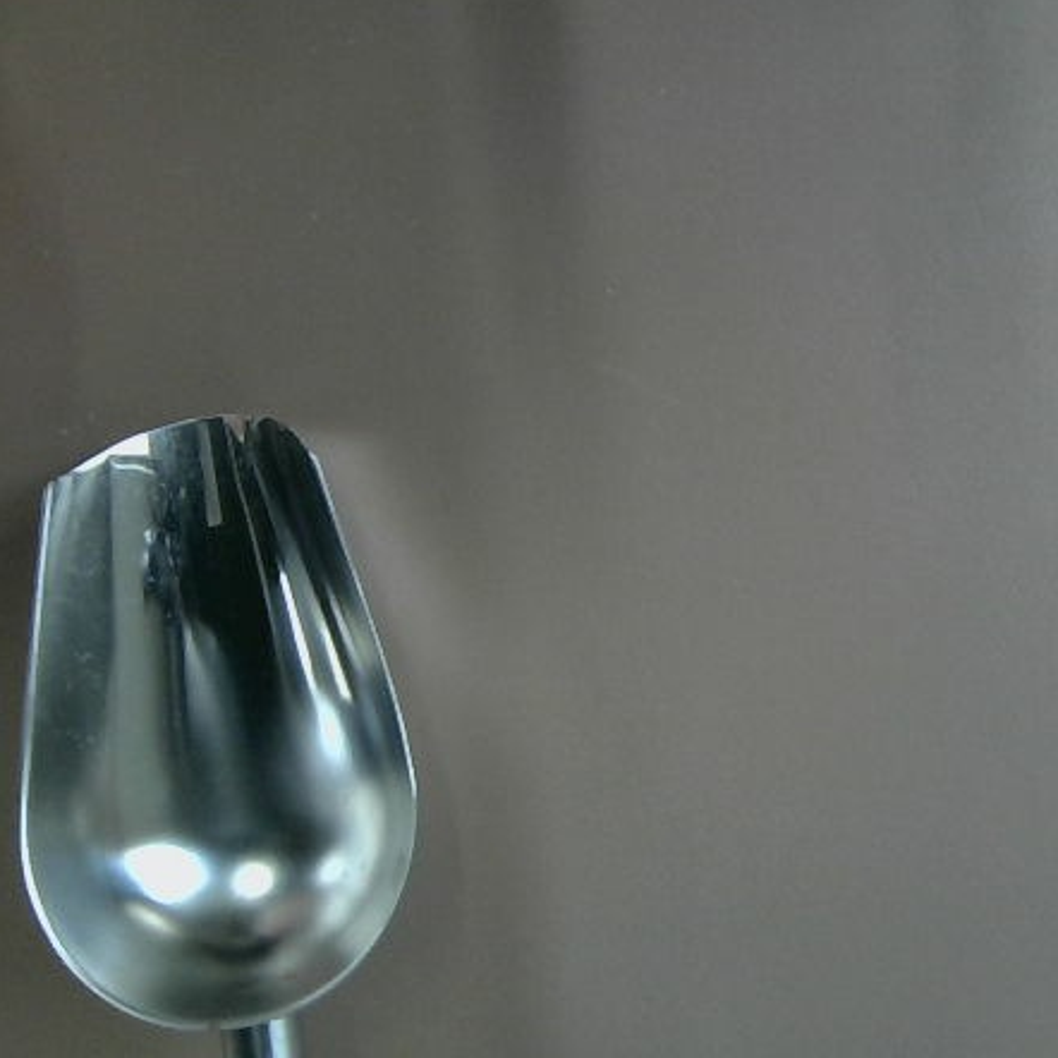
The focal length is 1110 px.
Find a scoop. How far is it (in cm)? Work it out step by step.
Pixel: (211, 750)
Opposite edges: (22, 737), (405, 737)
Apparent span = 405 - 22 = 383 px
True span ≈ 9.4 cm
Distance = focal length × true span / apparent span = 1110 × 9.4 / 383 = 27.2 cm
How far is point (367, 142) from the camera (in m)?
0.287
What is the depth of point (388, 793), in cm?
27.7
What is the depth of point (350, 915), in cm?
27.6
